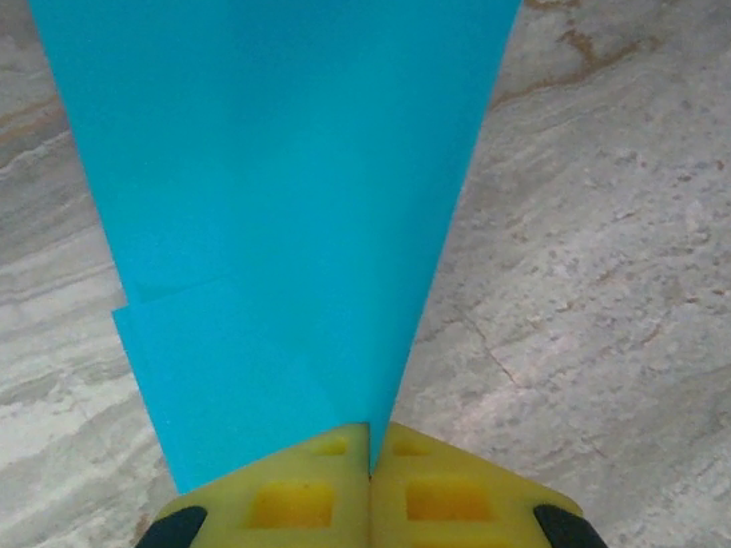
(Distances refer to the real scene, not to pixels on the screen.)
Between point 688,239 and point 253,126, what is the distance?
0.096 meters

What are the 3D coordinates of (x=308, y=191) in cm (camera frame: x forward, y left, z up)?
(9.9, 1.1, 1.6)

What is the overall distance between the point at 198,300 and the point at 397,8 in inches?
2.67

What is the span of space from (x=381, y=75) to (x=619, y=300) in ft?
0.224

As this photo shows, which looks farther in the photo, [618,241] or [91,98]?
[618,241]

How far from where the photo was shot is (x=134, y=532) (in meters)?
0.095

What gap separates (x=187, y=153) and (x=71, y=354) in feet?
0.136

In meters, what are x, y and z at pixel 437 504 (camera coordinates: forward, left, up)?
(0.073, -0.010, -0.032)

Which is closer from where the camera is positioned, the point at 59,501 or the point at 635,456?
the point at 59,501

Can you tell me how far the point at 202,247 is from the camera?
94mm

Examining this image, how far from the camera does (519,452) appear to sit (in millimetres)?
108

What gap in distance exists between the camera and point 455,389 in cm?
10.6

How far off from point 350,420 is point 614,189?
0.239ft

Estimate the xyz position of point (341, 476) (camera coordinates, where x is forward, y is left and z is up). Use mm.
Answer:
(71, 3, -27)

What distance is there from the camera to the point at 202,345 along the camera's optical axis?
9.6 centimetres

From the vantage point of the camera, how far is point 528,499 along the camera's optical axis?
65mm

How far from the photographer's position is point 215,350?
3.78 inches

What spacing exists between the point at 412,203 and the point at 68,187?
63 mm

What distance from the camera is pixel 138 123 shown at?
9.2 cm

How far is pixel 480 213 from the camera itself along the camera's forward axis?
10.6 cm
